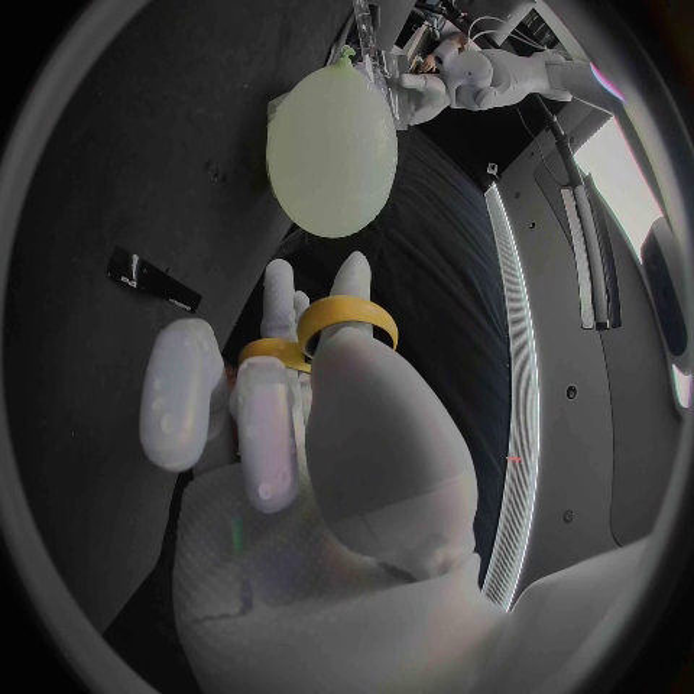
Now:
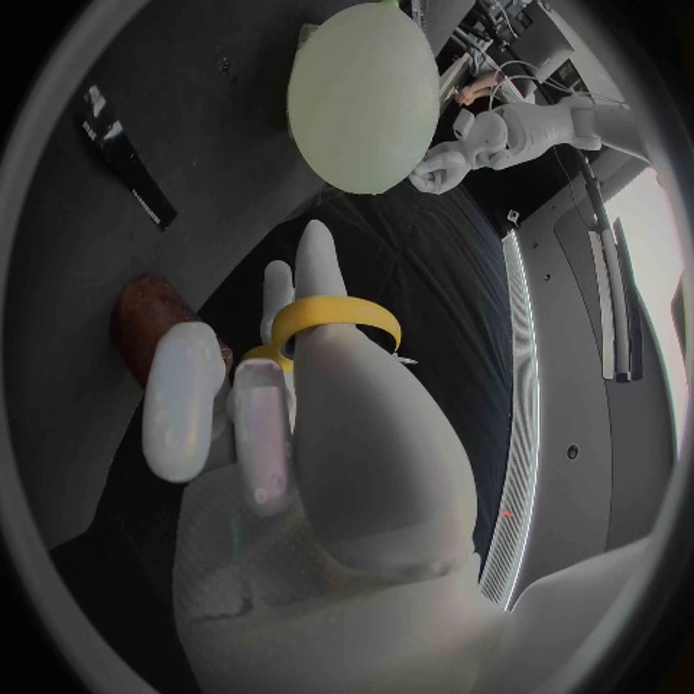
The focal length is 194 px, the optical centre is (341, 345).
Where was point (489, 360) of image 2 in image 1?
[482, 318]
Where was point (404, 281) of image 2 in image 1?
[391, 263]
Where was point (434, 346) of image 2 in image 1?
[427, 318]
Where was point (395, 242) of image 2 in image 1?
[378, 227]
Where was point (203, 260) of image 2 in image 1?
[221, 316]
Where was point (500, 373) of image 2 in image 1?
[495, 328]
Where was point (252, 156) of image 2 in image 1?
[246, 223]
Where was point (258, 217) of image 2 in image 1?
[257, 263]
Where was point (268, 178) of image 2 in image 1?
[261, 231]
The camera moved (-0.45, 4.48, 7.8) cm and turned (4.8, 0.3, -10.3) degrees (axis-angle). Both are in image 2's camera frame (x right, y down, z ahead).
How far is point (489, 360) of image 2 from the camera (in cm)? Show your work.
Match in image 1: (482, 318)
Lens distortion: too large to triangulate
Depth ≈ 110.4 cm
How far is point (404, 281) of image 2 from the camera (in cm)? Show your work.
Match in image 1: (391, 263)
Lens distortion: too large to triangulate
Depth ≈ 90.2 cm
